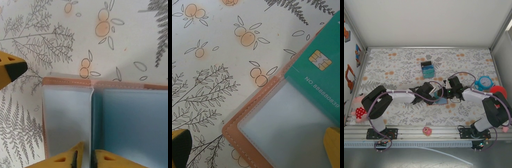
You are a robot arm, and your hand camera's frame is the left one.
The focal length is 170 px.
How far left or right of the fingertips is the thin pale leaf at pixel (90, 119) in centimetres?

right by 0.5 cm

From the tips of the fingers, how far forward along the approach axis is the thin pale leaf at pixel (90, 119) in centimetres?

4.0 cm

